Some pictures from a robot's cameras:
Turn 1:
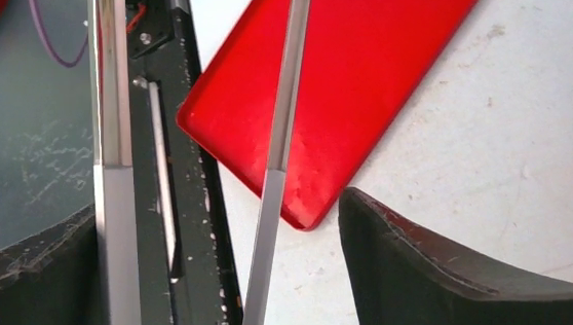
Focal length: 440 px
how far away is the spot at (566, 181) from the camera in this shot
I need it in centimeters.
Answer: Roughly 30.9 cm.
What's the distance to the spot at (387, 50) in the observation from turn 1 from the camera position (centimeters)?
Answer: It's 38.4 cm away.
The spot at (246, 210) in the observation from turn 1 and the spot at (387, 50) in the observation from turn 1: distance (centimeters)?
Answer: Straight line: 18.9 cm.
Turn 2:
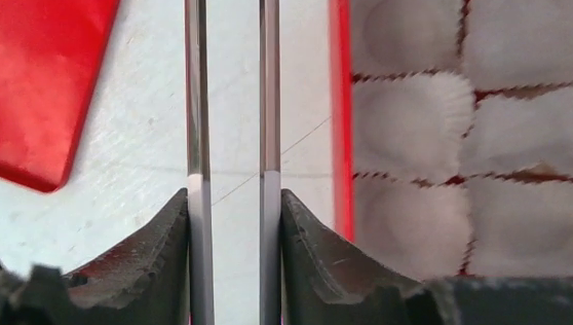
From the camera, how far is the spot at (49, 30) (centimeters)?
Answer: Somewhere near 29.3 cm.
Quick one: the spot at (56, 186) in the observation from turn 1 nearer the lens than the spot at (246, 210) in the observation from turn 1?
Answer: nope
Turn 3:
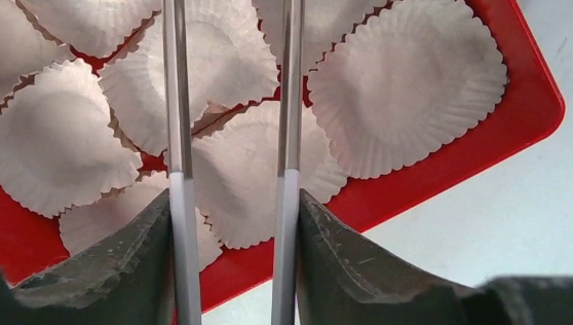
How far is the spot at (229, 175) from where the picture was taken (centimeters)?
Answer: Looks like 22.9 cm.
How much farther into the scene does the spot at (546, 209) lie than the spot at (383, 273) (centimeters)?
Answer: It's 18.2 cm farther away.
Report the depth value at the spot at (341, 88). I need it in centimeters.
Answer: Roughly 21.2 cm from the viewpoint.
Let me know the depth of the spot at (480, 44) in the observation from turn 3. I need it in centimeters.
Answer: It's about 20.9 cm away.
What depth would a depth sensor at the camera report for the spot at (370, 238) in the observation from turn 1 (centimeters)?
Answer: The camera is 11.8 cm from the spot at (370, 238) in the observation from turn 1.
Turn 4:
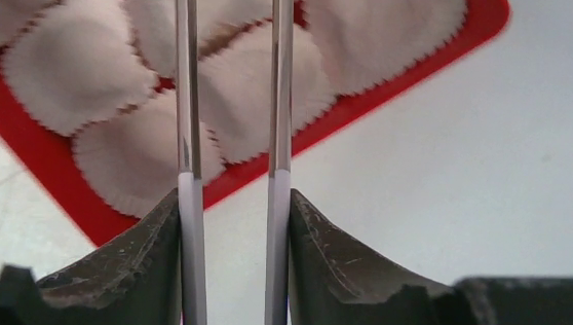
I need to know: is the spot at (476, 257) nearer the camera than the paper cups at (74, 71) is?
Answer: nope
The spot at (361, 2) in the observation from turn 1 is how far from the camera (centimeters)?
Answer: Around 40.6 cm.
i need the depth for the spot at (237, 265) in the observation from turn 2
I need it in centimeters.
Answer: It's about 32.8 cm away.
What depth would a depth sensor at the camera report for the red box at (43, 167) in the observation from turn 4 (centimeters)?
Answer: It's about 23.4 cm away.
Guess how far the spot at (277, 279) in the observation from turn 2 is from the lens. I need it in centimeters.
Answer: Roughly 12.5 cm.
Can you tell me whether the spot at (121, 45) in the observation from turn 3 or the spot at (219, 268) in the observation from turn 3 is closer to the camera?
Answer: The spot at (121, 45) in the observation from turn 3 is nearer.
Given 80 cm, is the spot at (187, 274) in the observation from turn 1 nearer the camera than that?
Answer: yep
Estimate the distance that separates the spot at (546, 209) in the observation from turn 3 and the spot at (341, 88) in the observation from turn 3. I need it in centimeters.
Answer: approx 14.2 cm
